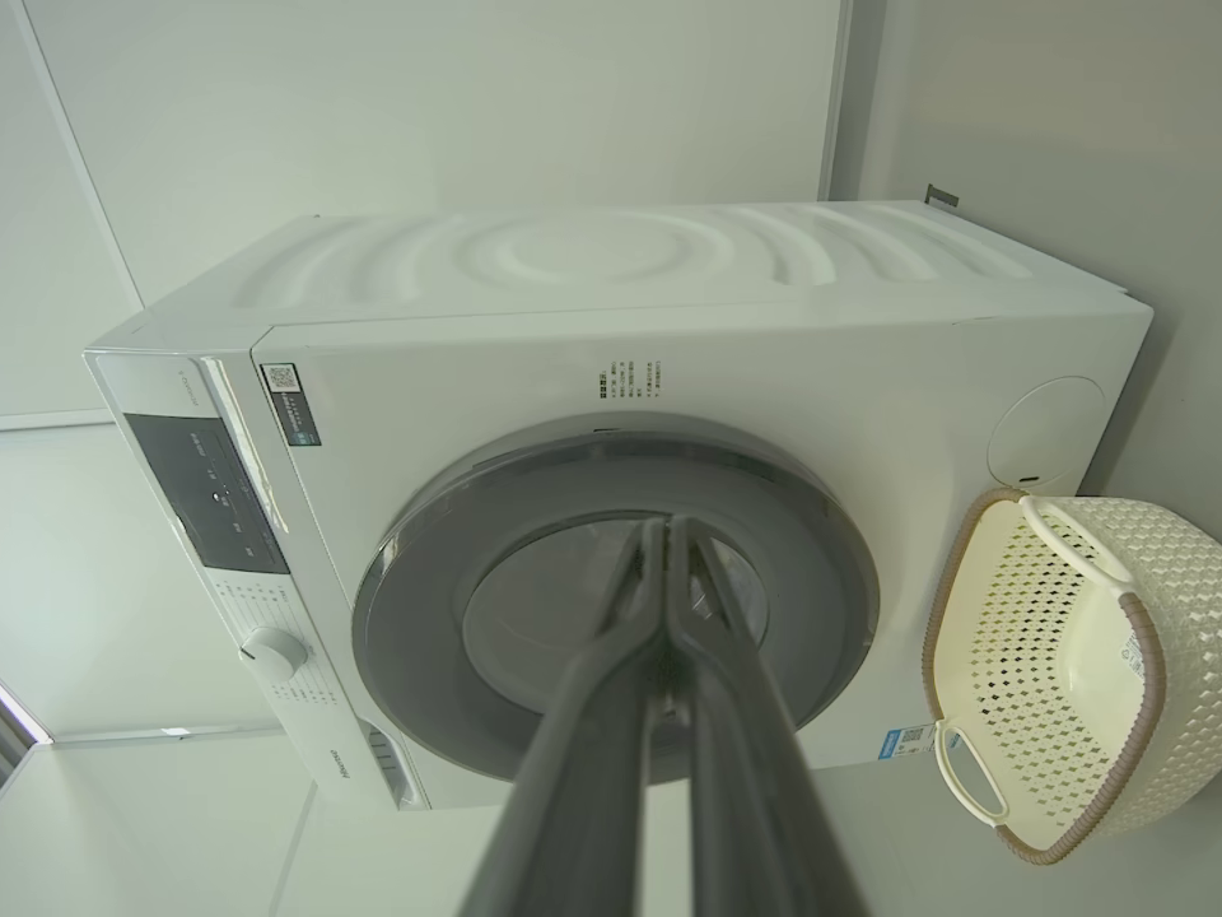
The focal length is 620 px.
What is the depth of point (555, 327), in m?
0.418
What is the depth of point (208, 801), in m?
1.270
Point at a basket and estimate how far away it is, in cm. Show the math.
Pixel: (1109, 634)
Edges: (962, 803), (1190, 524)
Size in pixels = √((1190 - 962)² + (803 - 524)²) = 360 px
Real size ≈ 30.2 cm
Depth = focal length × real size / size in pixels = 620 × 30.2 / 360 = 52.0 cm
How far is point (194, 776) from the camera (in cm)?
131.0
